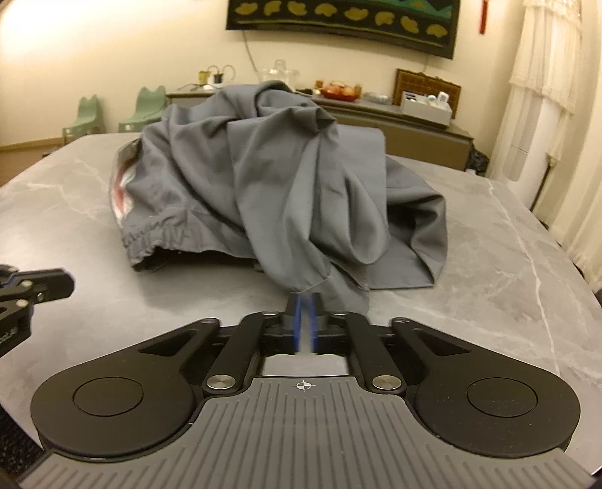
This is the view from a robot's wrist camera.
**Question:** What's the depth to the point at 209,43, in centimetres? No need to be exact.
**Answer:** 142cm

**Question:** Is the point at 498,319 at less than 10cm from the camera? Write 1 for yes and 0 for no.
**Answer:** 0

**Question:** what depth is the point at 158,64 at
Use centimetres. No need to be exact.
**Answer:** 151cm

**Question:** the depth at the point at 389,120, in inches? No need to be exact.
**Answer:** 53in

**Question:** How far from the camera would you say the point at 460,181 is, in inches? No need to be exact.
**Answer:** 21in

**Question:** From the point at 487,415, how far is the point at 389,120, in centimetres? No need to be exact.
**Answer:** 155cm

